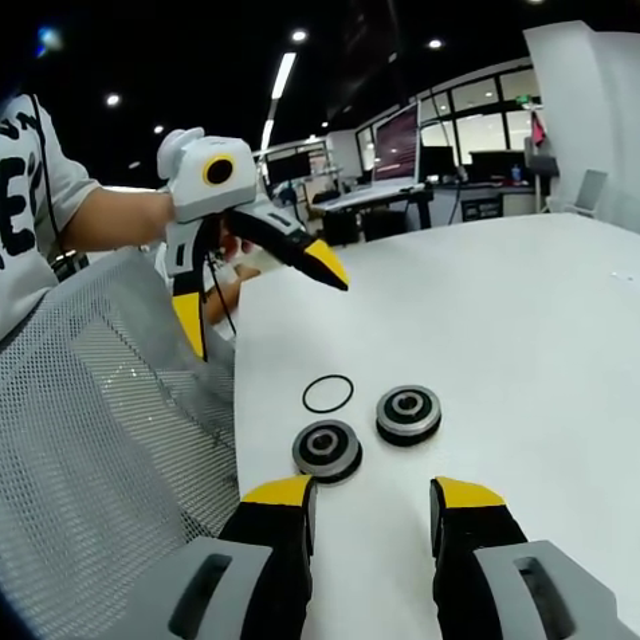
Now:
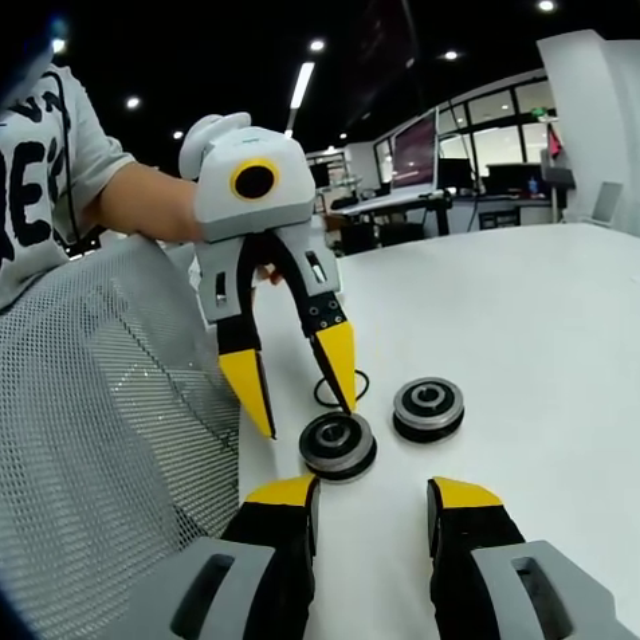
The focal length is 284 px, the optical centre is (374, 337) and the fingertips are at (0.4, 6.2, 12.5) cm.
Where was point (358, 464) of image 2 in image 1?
[346, 469]
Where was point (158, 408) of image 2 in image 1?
[149, 408]
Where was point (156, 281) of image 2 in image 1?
[141, 286]
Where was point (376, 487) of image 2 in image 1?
[365, 489]
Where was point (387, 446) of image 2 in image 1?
[371, 450]
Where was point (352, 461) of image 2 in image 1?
[340, 466]
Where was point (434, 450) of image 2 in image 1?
[415, 453]
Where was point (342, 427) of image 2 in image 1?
[330, 435]
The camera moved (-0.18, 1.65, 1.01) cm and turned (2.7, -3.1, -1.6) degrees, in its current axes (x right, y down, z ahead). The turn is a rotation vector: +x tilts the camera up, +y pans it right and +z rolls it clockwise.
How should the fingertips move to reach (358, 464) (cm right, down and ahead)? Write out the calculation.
Match in image 1: (346, 469)
Lens distortion: too large to triangulate
Depth by eye ≈ 13.6 cm
Right of the camera ≈ -0.8 cm
Down from the camera ≈ 6.6 cm
From the fingertips = (right, down, depth) - fingertips = (-0.8, 6.6, 13.6) - (0.4, 6.2, 12.5) = (-1.2, 0.4, 1.1) cm
Between the fingers? maybe
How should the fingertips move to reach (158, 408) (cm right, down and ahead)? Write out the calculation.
Match in image 1: (149, 408)
Lens distortion: too large to triangulate
Depth by eye ≈ 15.9 cm
Right of the camera ≈ -15.7 cm
Down from the camera ≈ 5.2 cm
From the fingertips = (right, down, depth) - fingertips = (-15.7, 5.2, 15.9) - (0.4, 6.2, 12.5) = (-16.1, -1.0, 3.4) cm
Between the fingers? no
